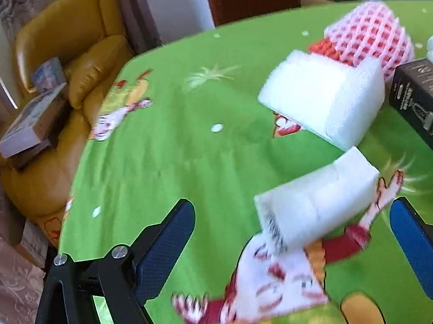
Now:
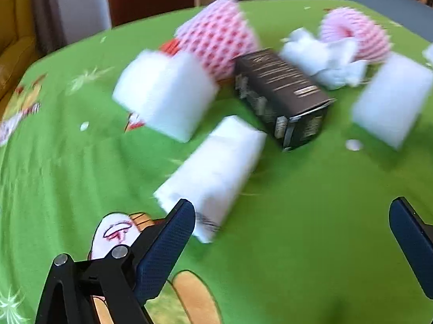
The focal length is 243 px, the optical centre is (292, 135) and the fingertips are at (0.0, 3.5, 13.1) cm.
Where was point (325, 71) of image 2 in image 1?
out of view
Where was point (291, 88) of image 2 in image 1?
out of view
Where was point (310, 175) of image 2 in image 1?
out of view
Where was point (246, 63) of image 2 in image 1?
[411, 73]
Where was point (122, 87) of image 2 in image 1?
[272, 89]
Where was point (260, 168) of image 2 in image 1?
[428, 185]
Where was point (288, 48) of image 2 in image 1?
out of view
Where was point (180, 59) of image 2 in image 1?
[367, 66]
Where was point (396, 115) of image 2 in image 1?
out of view
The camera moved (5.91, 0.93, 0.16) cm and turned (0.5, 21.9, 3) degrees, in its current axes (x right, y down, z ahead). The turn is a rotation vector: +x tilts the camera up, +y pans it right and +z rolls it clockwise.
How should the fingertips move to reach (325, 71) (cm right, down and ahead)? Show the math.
Match in image 1: out of view, so can't triangulate
Depth ≈ 22.7 cm
Right of the camera ≈ 3.2 cm
Down from the camera ≈ -6.2 cm
From the fingertips = (right, down, depth) − fingertips = (3.2, -6.2, 22.7) − (0.0, 3.5, 13.1) = (3.2, -9.7, 9.6) cm
Between the fingers? no
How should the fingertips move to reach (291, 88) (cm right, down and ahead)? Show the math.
Match in image 1: out of view, so can't triangulate
Depth ≈ 17.8 cm
Right of the camera = (x − centre x) × depth / focal length = (291 − 292) × 17.8 / 243 = -0.1 cm
Down from the camera = (y − centre y) × depth / focal length = (88 − 135) × 17.8 / 243 = -3.4 cm
From the fingertips = (right, down, depth) − fingertips = (-0.1, -3.4, 17.8) − (0.0, 3.5, 13.1) = (-0.1, -6.9, 4.7) cm
Between the fingers? no
